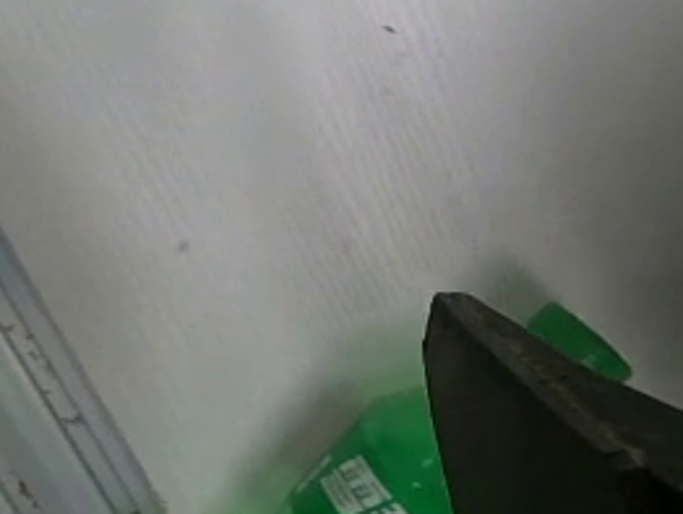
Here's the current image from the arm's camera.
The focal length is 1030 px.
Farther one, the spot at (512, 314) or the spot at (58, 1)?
the spot at (512, 314)
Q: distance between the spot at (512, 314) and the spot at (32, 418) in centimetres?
15.8 cm
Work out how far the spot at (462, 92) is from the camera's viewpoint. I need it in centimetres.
30.8 cm
